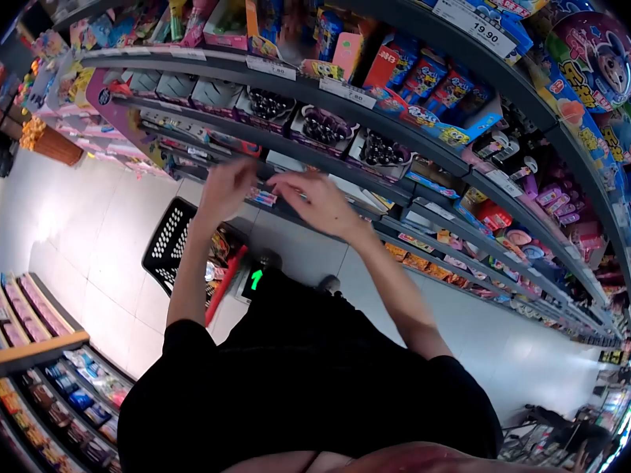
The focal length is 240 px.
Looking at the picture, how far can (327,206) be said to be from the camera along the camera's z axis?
1.138 ft

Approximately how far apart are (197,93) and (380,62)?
1.760 ft

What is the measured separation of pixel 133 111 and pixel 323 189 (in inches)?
41.47

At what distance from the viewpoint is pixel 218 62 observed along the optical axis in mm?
366

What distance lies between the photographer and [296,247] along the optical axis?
1477 mm

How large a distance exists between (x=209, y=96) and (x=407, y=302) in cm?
74.4

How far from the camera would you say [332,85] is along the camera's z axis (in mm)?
358

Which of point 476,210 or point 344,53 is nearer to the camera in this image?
point 344,53

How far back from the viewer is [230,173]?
1.225 ft

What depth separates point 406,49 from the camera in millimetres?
265

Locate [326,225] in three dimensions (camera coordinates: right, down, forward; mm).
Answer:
(16, -16, 356)

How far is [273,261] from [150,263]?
724 mm

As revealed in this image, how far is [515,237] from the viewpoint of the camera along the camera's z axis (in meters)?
0.62

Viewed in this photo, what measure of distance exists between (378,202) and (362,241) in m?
0.59

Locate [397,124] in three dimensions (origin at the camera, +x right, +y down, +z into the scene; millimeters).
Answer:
(154, -211, 404)

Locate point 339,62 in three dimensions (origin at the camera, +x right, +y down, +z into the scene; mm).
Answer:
(36, -271, 306)

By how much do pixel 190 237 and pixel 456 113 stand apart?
52.7 cm

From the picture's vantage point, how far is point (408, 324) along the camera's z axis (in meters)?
0.37

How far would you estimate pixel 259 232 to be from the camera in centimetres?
144.1
